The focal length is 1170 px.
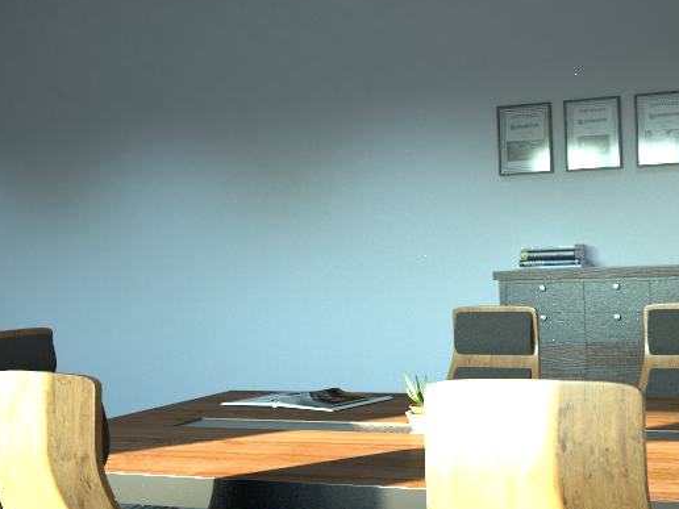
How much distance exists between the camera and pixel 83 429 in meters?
2.45

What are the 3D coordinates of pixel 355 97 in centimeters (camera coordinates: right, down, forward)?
(12, -115, 856)

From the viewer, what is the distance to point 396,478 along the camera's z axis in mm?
2899

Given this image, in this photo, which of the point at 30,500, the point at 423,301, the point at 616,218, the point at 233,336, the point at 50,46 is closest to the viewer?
the point at 30,500

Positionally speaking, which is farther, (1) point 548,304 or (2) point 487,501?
(1) point 548,304

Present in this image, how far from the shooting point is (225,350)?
906 cm

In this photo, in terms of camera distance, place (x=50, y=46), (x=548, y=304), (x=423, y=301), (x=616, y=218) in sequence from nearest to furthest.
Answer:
(x=548, y=304) → (x=616, y=218) → (x=423, y=301) → (x=50, y=46)

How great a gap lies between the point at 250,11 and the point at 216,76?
57cm

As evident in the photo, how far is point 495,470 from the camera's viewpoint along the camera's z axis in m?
2.06

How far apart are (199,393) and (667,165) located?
3987 mm

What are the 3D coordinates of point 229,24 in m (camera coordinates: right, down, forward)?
(-0.85, -1.78, 9.01)

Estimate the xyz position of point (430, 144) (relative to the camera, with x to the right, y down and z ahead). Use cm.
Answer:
(65, -79, 831)

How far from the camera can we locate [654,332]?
4.67 metres

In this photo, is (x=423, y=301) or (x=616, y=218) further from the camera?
(x=423, y=301)

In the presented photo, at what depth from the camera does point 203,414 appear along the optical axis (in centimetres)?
426

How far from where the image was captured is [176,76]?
9.22m

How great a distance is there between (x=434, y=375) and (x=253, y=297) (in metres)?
1.57

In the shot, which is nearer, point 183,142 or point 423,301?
point 423,301

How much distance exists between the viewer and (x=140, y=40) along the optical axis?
937cm

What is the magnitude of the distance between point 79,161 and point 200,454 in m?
6.63

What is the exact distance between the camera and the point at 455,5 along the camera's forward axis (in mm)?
8218

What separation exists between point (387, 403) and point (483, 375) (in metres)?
0.72

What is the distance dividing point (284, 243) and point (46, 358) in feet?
14.3
